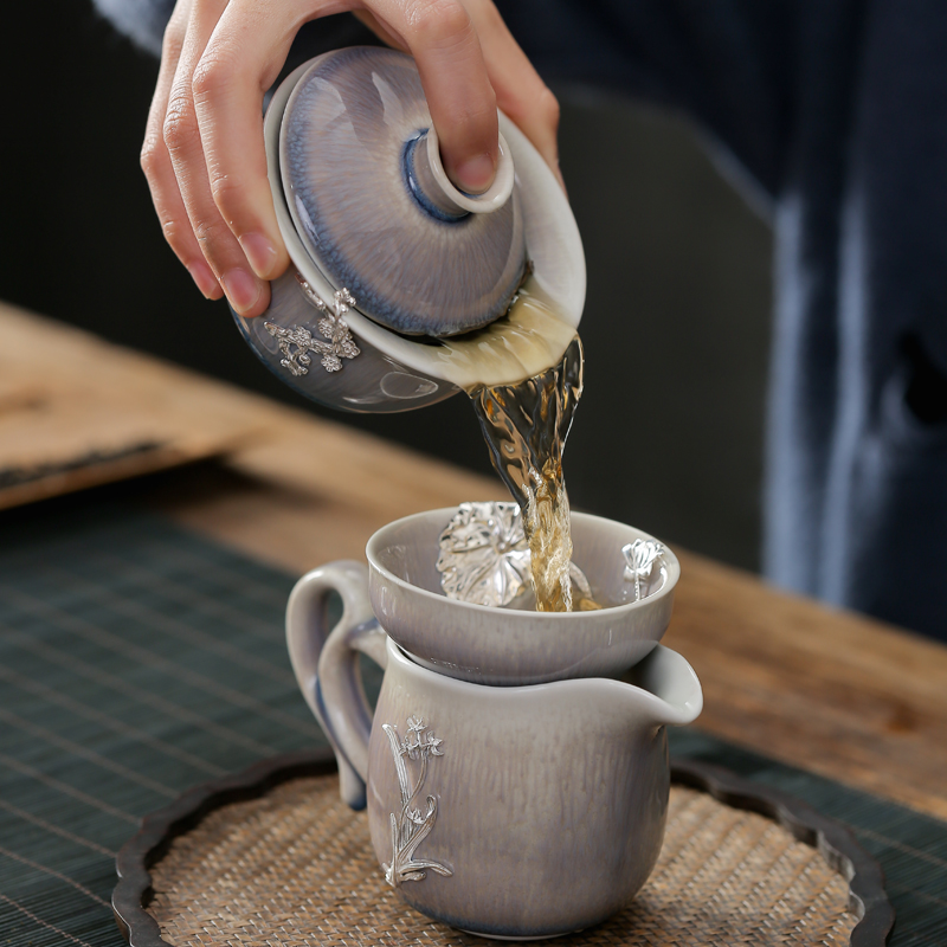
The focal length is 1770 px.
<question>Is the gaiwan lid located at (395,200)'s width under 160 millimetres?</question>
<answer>Yes</answer>
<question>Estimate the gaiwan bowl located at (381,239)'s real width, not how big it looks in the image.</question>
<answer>93 millimetres</answer>
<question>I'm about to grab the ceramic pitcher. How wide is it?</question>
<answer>104 millimetres</answer>
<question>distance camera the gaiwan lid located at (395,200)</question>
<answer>452 millimetres</answer>
